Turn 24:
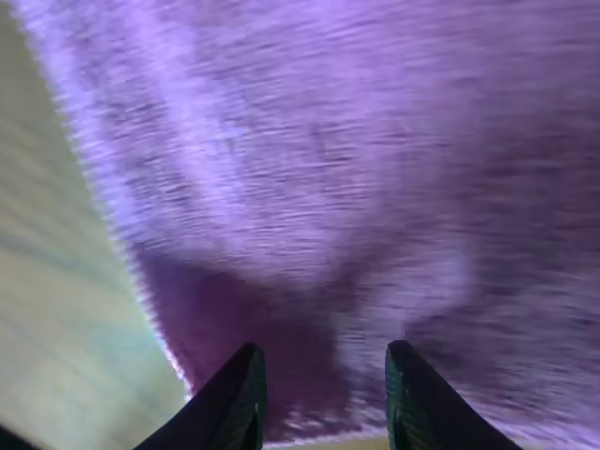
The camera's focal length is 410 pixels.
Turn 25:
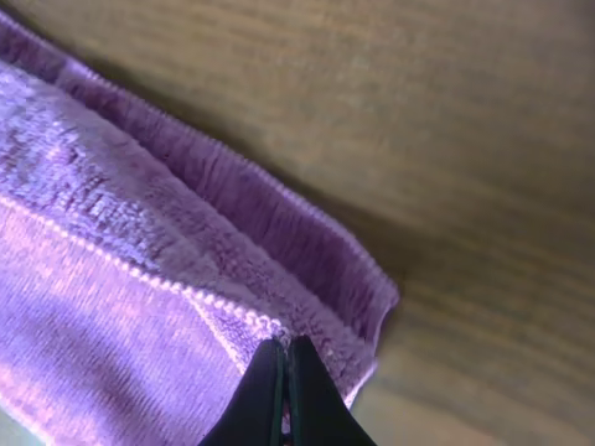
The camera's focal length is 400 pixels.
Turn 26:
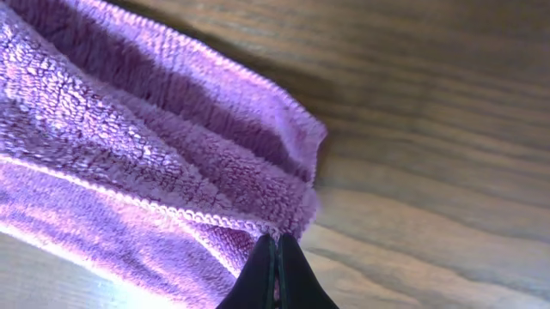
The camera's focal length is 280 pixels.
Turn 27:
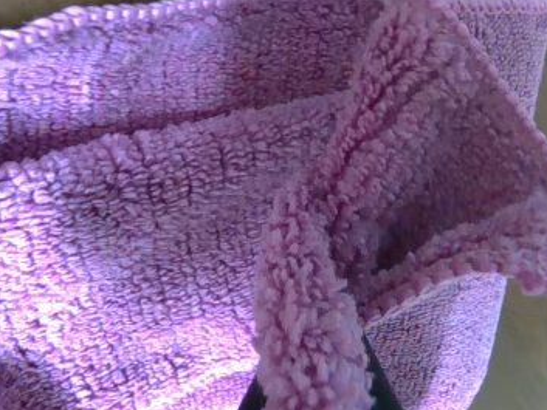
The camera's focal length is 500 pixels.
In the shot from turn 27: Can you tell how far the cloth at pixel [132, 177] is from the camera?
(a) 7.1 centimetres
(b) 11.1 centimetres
b
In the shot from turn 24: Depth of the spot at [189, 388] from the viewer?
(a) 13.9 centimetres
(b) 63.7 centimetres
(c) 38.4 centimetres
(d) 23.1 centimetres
a
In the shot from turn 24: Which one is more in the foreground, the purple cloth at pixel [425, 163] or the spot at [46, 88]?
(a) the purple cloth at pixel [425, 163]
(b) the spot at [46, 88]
a
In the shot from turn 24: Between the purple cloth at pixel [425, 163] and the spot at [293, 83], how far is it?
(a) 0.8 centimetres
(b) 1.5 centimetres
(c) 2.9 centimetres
c
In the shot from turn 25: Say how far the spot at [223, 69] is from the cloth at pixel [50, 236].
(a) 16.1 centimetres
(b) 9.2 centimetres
b
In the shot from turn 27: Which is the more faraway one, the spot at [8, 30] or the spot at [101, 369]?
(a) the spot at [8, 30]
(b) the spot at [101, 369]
b
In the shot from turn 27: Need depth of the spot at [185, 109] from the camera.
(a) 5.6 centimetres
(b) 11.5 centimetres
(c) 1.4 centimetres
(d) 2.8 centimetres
b
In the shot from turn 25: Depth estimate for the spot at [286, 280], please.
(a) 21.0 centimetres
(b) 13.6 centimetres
b
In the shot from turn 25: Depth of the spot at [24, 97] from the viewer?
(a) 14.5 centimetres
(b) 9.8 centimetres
a
